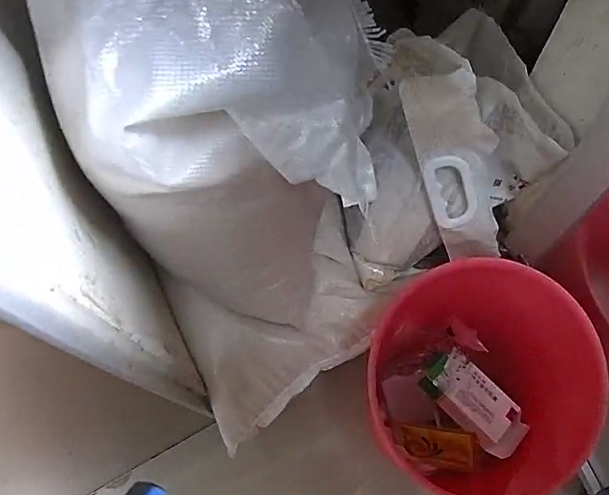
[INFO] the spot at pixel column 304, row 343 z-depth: 48.6 centimeters
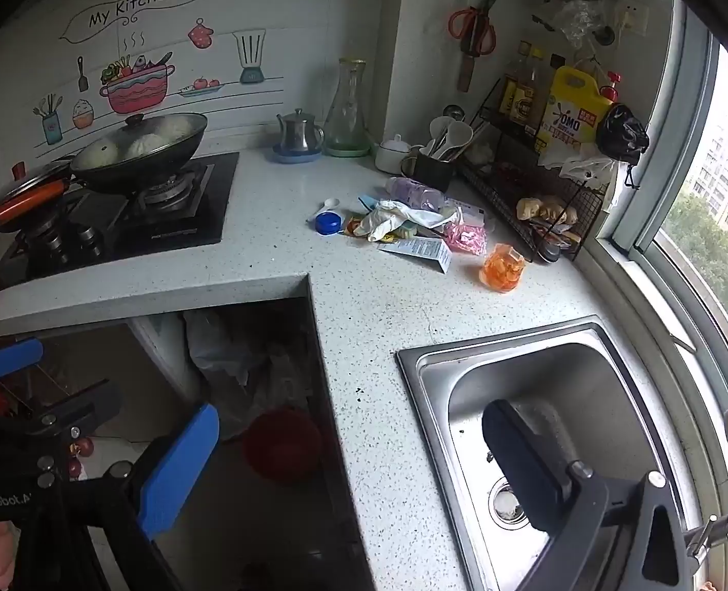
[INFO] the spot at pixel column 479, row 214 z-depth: 57.9 centimeters
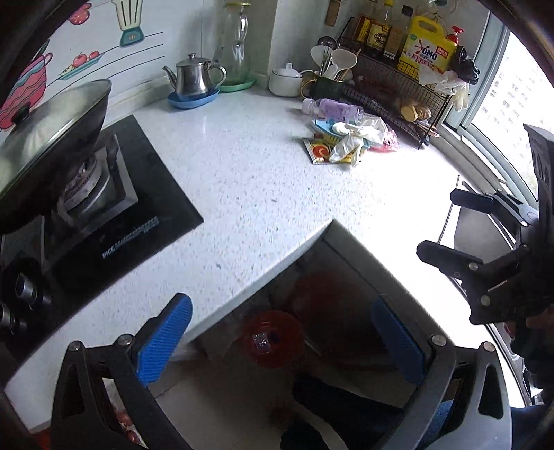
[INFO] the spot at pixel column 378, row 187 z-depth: 32.6 centimeters
